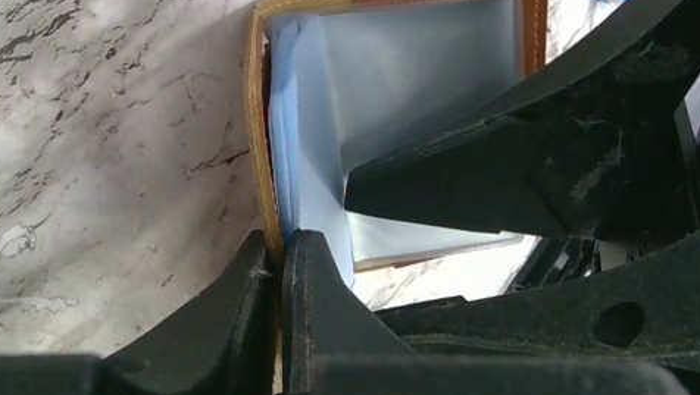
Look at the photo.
- Compute the norm of the vector from pixel (605, 69) to pixel (299, 160). Answer in cm. Round it.
- approx. 8 centimeters
- Does the gap between the lens and pixel (352, 106) exceed 10 centimeters? Yes or no?
- yes
- I want to know how far pixel (352, 106) is from pixel (653, 96). Answer in cm. Round it.
- approx. 8 centimeters
- how far away is pixel (299, 160) from the camera in this shot
Answer in cm. Round it.
- approx. 15 centimeters
- Compare the depth of pixel (352, 182) and pixel (605, 69). Which is farther?
- pixel (352, 182)
- Where along the depth axis is pixel (236, 30), counting from the camera (cm)? Round it.
- approx. 18 centimeters
- Could you figure out which of pixel (653, 96) and pixel (422, 232) is farther away?
- pixel (422, 232)
